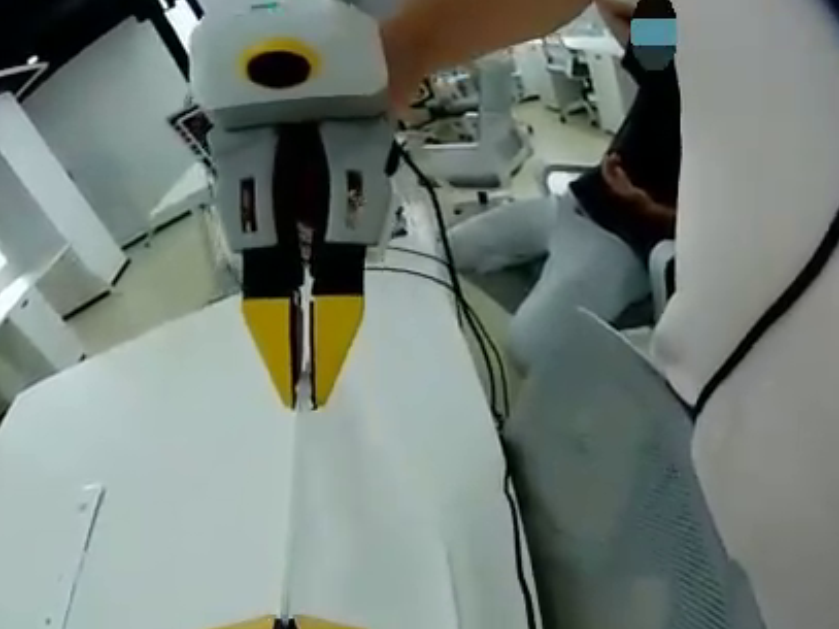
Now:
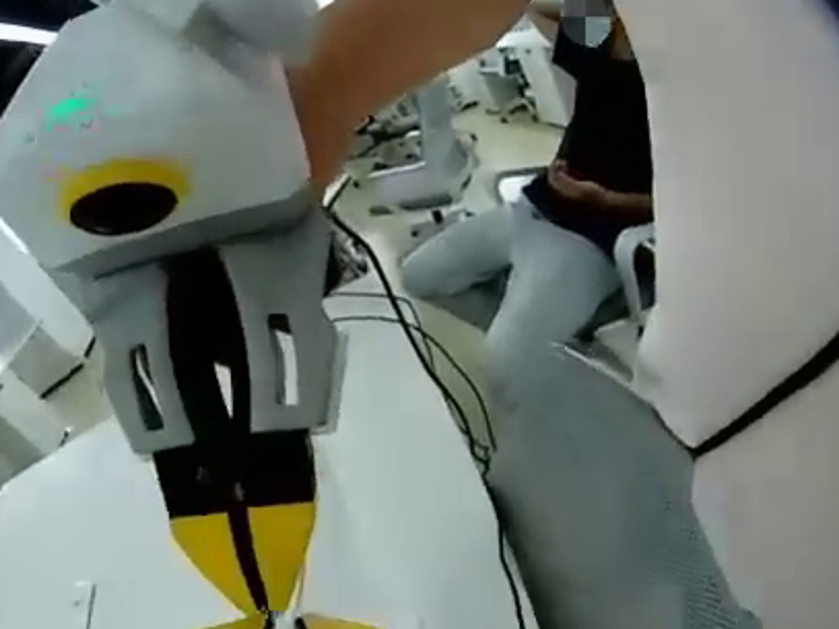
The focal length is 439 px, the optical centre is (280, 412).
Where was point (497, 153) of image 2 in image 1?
[551, 148]
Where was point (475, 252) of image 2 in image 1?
[515, 234]
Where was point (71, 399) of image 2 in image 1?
[92, 323]
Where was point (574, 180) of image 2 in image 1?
[624, 175]
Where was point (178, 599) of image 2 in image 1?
[186, 508]
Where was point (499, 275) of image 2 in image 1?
[535, 261]
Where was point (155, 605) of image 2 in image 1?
[162, 513]
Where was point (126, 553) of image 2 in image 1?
[139, 462]
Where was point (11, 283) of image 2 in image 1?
[47, 204]
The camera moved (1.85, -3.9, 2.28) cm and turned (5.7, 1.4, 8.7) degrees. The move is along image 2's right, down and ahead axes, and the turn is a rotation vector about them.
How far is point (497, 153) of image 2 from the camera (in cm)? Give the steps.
Same point in image 1: (551, 148)
Lens distortion: too large to triangulate
Depth ≈ 245.2 cm
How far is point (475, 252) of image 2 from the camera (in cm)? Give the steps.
Same point in image 1: (515, 234)
Lens distortion: too large to triangulate
Depth ≈ 94.2 cm
